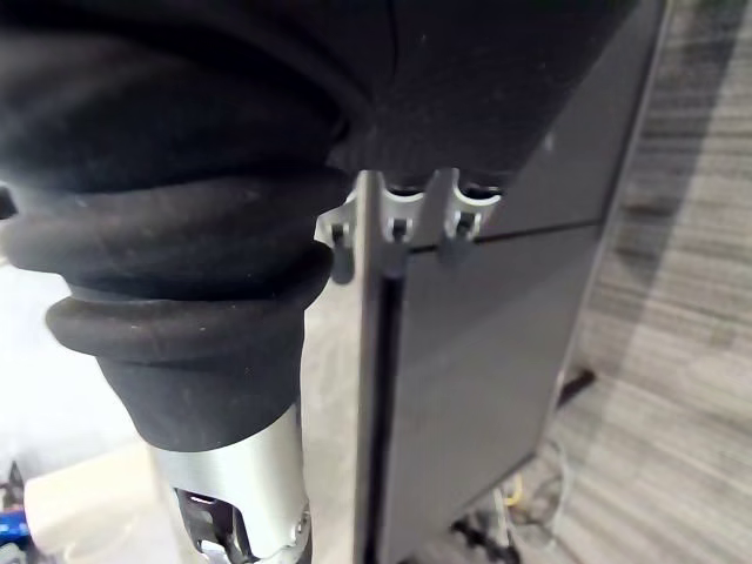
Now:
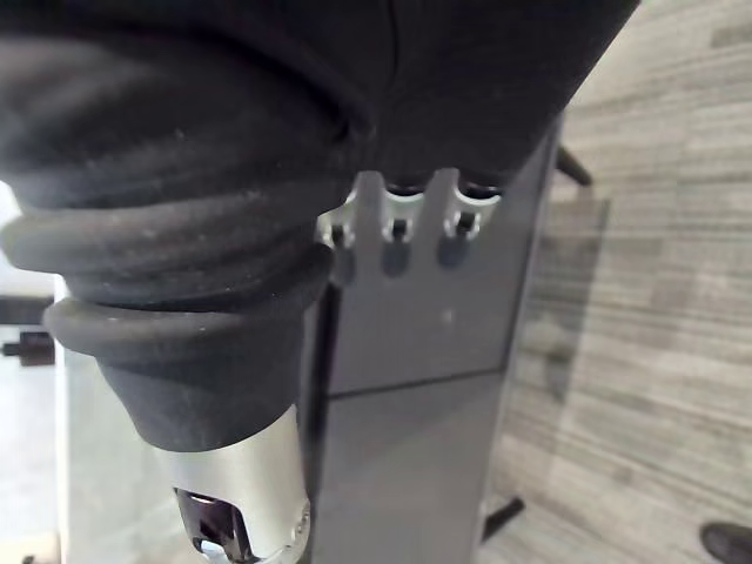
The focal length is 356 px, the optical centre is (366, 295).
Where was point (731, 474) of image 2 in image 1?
out of view
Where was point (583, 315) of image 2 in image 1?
[696, 155]
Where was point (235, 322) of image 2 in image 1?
on the gripper
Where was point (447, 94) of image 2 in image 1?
on the gripper
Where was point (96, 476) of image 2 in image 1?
hidden
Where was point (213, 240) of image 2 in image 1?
on the gripper
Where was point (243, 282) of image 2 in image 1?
on the gripper
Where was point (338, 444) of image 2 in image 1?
[414, 315]
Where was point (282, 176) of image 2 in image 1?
on the gripper
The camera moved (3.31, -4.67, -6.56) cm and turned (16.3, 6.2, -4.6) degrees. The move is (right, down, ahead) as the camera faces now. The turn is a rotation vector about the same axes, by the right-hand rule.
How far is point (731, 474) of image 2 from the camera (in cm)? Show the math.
Same point in image 1: out of view, so can't triangulate
Depth ≈ 52.5 cm
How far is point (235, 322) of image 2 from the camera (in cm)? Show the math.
Same point in image 1: it moves with the camera, so can't triangulate
Depth ≈ 6.2 cm
